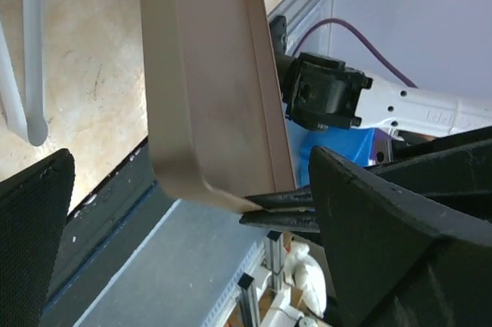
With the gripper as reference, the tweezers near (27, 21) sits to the left.
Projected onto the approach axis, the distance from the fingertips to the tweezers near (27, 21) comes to 13.1 centimetres.
